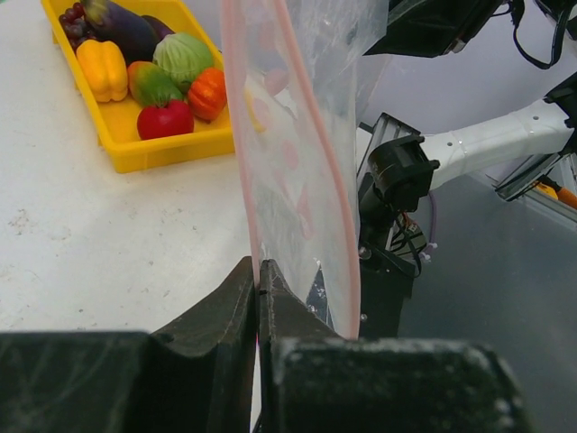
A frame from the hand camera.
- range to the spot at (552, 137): 52.4 cm
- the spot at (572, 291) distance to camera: 70.3 cm
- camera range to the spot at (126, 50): 61.9 cm
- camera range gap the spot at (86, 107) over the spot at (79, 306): 17.4 cm
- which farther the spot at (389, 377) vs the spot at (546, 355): the spot at (546, 355)
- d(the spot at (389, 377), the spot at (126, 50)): 70.5 cm
